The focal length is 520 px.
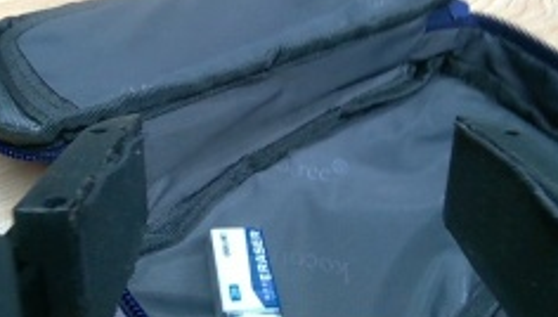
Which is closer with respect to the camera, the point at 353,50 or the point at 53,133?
the point at 53,133

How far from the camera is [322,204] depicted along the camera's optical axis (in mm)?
196

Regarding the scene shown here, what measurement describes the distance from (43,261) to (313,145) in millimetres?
150

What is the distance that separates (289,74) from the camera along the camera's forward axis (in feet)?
0.638

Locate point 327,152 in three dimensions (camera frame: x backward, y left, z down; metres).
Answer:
(-0.210, -0.019, -0.003)

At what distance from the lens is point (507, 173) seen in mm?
86

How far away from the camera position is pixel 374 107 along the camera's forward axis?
0.764ft

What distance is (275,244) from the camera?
182mm

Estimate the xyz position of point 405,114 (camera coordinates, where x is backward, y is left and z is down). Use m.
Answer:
(-0.236, -0.057, -0.020)

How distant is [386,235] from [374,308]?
30mm

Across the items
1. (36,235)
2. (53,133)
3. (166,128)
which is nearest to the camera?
(36,235)

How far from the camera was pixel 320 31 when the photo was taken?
192 millimetres

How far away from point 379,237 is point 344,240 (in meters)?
0.014

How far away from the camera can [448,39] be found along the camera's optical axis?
0.249 m

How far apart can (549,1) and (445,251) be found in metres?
0.245

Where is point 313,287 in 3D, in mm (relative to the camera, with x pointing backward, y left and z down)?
(-176, -11, 43)

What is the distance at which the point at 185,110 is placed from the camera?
171mm

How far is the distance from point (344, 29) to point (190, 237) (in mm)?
97

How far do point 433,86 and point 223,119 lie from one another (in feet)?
0.396

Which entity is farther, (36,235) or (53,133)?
(53,133)

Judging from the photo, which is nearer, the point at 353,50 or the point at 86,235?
the point at 86,235

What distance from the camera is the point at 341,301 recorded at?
6.91 inches

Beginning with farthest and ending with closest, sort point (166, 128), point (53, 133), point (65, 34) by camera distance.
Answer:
point (65, 34) → point (166, 128) → point (53, 133)
